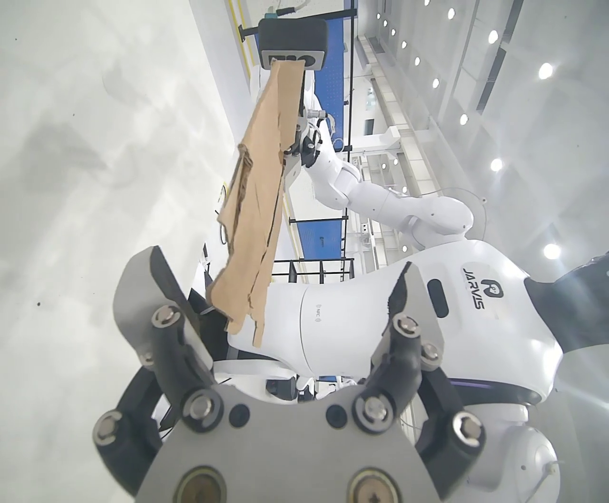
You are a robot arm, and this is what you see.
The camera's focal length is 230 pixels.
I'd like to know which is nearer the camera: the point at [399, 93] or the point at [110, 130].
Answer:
The point at [110, 130]
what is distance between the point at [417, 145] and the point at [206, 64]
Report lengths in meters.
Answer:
6.157 m
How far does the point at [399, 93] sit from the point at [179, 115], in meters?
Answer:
7.290 m
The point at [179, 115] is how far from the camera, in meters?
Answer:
0.403 m
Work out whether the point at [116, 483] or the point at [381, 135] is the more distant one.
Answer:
The point at [381, 135]
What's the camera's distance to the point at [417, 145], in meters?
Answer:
5.289 m
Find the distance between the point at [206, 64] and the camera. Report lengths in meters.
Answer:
0.498 m
